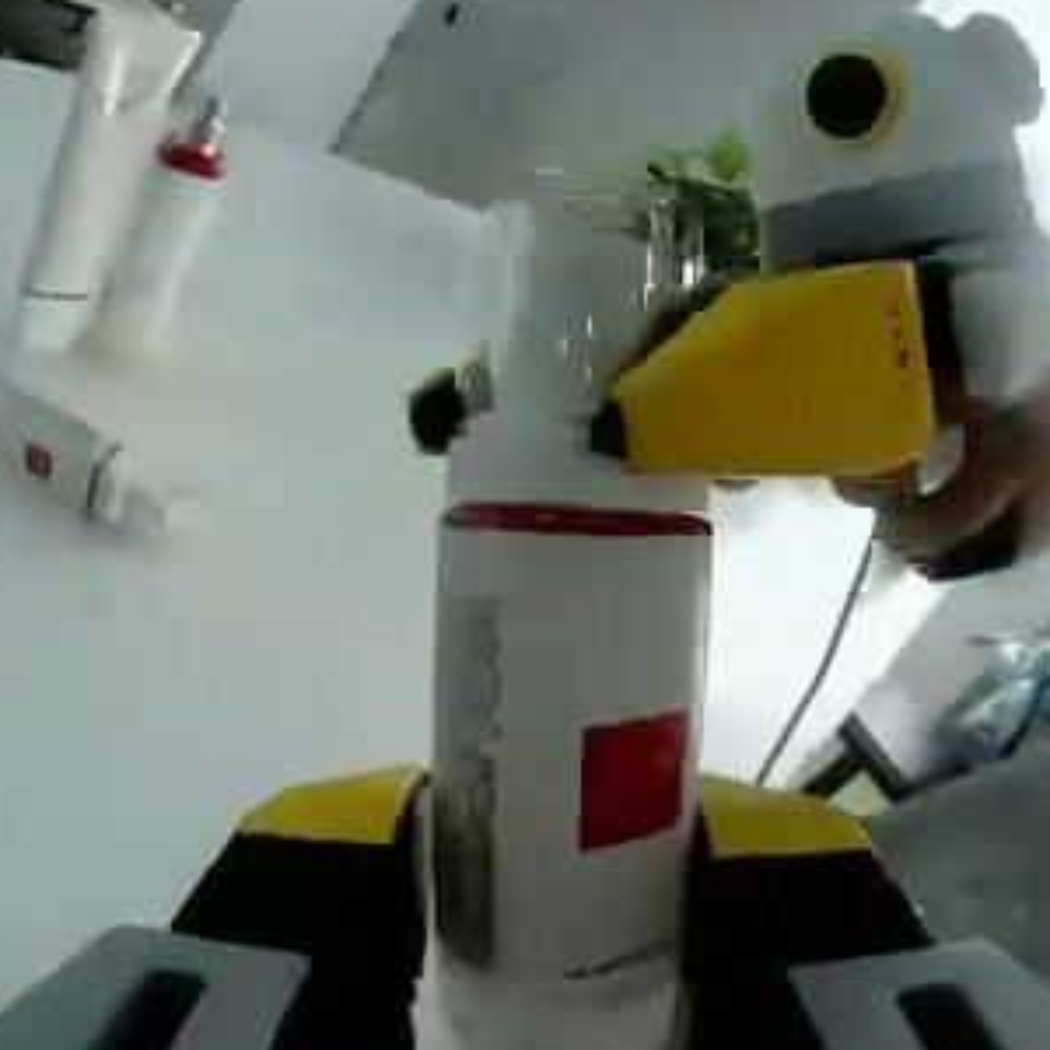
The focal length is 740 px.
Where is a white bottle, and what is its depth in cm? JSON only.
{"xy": [572, 561], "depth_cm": 8.0}
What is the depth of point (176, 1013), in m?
0.048
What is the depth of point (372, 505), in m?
0.416
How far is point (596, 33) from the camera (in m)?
2.797
